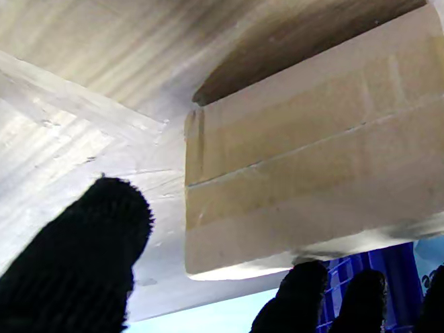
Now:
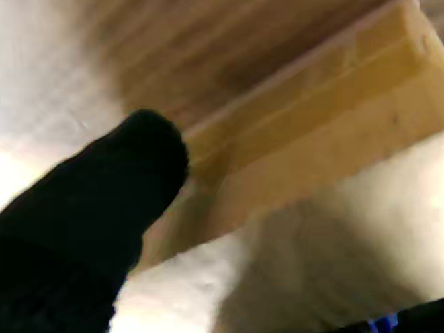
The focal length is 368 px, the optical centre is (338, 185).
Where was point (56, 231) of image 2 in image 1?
on the gripper
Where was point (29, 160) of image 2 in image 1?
hidden
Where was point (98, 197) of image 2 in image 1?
on the gripper
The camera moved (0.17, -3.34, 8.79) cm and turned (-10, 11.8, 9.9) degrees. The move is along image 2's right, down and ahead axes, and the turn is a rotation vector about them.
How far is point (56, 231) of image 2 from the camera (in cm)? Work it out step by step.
In image 1: it moves with the camera, so can't triangulate
Depth ~ 6.0 cm
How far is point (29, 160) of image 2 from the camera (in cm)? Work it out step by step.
In image 1: hidden, so can't triangulate
Depth ~ 12.7 cm
